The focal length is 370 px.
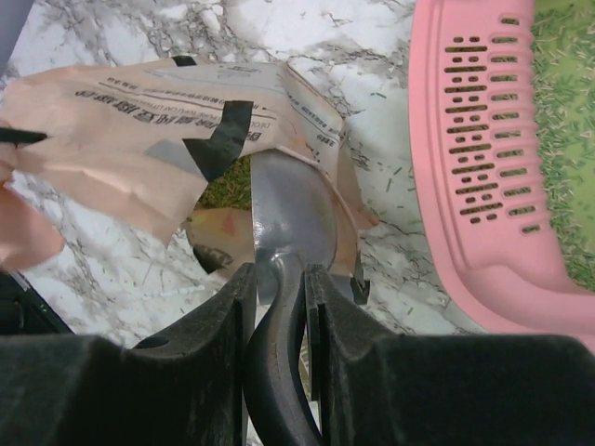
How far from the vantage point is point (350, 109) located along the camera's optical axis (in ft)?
1.157

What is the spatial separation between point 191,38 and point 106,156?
323 millimetres

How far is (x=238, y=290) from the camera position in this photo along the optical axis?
110 mm

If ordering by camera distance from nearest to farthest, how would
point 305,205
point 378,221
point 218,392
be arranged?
point 218,392, point 305,205, point 378,221

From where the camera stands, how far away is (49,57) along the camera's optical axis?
0.505 meters

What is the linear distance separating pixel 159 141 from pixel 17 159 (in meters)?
0.062

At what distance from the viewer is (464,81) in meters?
0.232

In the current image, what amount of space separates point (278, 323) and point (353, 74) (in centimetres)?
30.4

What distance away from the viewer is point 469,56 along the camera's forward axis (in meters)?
0.232

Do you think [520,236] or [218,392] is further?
[520,236]

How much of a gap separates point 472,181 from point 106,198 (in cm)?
20.4

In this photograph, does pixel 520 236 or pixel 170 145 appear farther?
pixel 520 236

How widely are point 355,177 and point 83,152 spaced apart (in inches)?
9.23

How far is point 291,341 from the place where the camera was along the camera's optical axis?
105mm

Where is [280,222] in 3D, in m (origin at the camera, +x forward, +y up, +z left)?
(0.157, 0.001, 0.008)

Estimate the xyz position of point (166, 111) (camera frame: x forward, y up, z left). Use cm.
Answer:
(19.5, 6.0, 7.1)

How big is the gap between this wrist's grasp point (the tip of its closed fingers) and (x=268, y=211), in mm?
26

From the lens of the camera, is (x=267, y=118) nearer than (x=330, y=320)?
No

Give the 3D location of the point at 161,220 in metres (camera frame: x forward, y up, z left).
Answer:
(0.142, 0.002, 0.054)

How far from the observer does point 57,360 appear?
3.3cm

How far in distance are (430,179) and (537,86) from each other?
0.466 feet

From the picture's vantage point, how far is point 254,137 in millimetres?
180

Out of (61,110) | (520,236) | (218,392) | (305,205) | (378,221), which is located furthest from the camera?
(378,221)

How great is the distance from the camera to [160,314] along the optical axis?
426 millimetres

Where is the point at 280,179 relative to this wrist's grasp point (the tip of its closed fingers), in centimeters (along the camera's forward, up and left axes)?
(1.5, 3.8, 0.2)

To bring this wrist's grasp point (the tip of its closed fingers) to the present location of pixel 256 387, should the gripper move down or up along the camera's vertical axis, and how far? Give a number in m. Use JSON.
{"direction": "down", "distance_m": 0.023}

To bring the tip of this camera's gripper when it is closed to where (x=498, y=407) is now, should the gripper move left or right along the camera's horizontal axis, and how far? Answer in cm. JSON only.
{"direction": "right", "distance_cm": 2.4}
